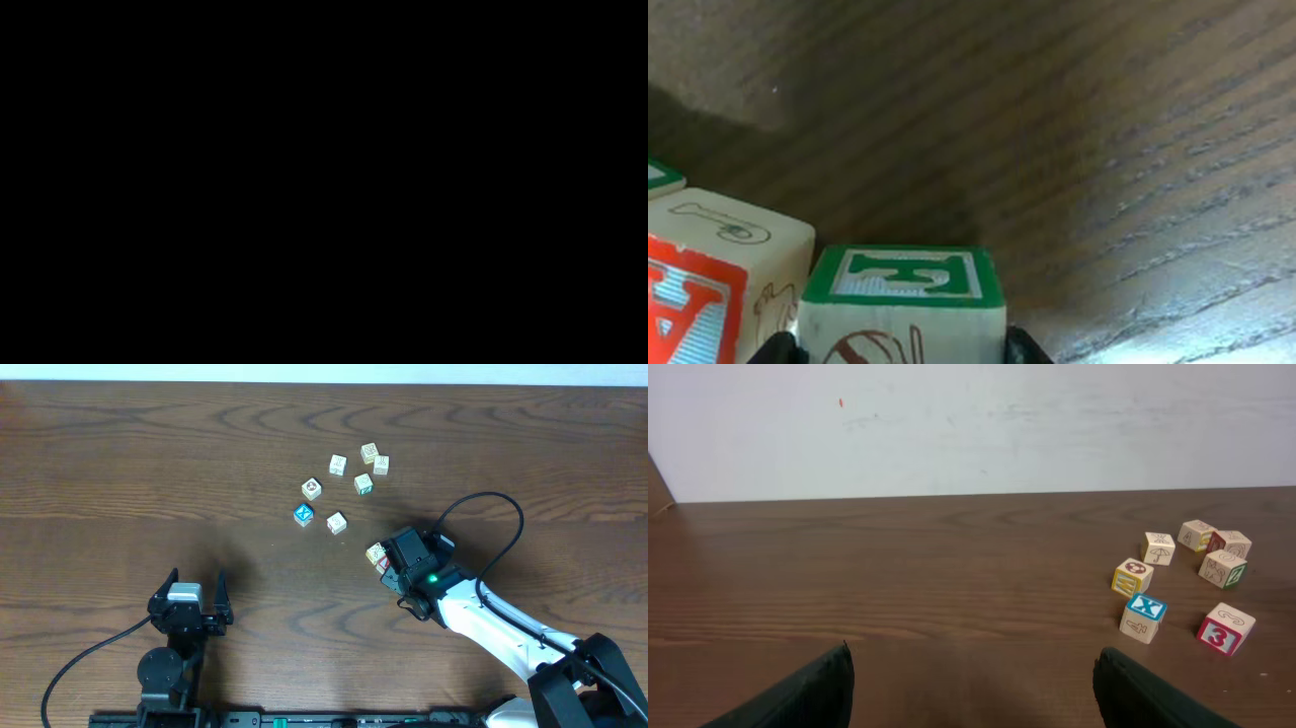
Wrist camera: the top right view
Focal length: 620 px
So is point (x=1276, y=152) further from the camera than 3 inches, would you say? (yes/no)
Yes
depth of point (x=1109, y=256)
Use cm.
About 11.6 centimeters
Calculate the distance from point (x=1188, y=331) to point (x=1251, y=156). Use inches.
About 1.3 inches
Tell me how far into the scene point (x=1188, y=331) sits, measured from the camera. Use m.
About 0.117 meters
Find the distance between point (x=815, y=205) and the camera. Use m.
About 0.121 meters
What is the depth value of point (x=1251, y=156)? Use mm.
About 111 millimeters
